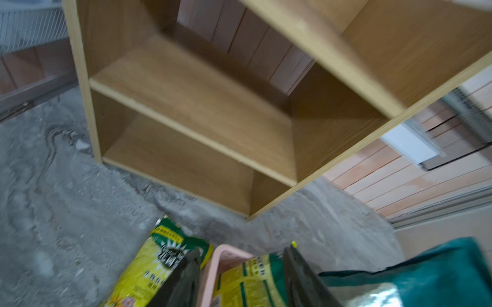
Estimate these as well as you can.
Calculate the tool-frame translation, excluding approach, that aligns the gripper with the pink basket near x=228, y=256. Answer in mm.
It's 22mm left and 170mm down.
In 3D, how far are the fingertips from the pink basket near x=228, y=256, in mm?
208mm from the fingertips.
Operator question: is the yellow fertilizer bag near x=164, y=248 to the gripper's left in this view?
Yes.
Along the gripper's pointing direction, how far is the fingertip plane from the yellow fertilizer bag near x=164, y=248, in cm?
The yellow fertilizer bag near x=164, y=248 is 12.2cm ahead.
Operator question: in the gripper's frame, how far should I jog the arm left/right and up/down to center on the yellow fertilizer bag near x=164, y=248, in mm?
Move 123mm left and 159mm down.
